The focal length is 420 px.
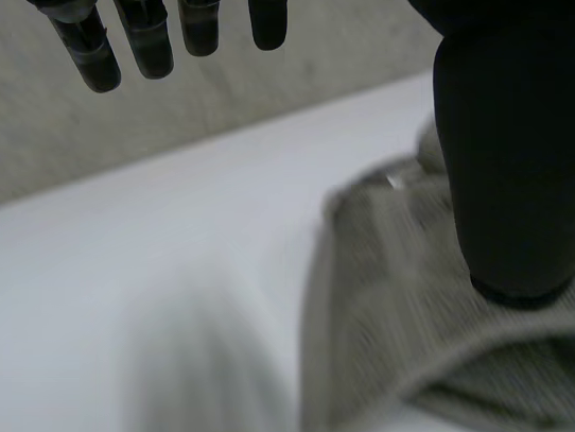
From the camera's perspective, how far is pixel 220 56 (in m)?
0.713

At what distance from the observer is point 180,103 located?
0.717 m

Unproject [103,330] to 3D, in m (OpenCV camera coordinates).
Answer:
(-0.178, 0.111, 0.401)

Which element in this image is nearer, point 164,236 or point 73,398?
point 73,398

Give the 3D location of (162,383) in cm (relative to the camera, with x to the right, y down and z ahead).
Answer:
(-10.6, 14.2, 35.5)

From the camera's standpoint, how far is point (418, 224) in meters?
0.315

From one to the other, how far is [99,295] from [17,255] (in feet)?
0.527

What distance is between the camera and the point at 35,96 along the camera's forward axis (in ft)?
2.040

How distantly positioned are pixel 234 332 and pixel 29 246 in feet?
1.050

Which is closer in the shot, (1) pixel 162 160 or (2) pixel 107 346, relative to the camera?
(2) pixel 107 346

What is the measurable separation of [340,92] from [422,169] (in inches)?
19.82

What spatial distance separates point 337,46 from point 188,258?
537 mm

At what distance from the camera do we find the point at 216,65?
2.349 ft

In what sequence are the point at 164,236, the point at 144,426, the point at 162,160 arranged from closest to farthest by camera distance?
the point at 144,426 → the point at 164,236 → the point at 162,160

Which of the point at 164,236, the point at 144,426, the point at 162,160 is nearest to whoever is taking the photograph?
the point at 144,426

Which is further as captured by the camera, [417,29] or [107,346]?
[417,29]

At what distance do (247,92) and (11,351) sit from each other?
1.794 feet

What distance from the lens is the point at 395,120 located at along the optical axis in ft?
2.400

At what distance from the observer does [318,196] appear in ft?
1.820

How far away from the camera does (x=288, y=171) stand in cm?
62.0

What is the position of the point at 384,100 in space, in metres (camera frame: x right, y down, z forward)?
(0.189, -0.226, 0.808)

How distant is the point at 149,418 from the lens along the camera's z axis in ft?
1.091

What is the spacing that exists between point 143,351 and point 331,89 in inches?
24.67
